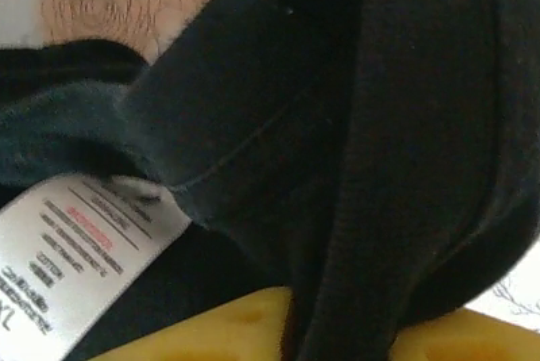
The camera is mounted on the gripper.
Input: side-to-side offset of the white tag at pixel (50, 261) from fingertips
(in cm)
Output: Left 5.8 centimetres
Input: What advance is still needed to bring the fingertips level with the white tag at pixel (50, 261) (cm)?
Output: 1.6 centimetres
